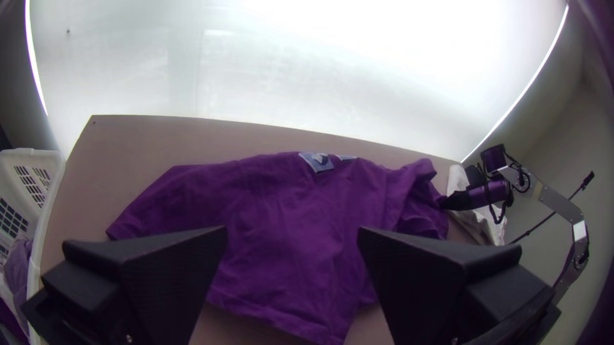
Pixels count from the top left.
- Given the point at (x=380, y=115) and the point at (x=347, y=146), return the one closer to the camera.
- the point at (x=347, y=146)
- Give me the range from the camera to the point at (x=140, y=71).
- 404 mm
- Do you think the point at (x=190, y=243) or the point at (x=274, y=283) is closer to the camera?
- the point at (x=190, y=243)
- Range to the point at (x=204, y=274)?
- 82 mm
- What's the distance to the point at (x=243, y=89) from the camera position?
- 513 mm
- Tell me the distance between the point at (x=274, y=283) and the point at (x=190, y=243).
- 207 mm
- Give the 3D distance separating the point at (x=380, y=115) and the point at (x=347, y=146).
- 234 mm
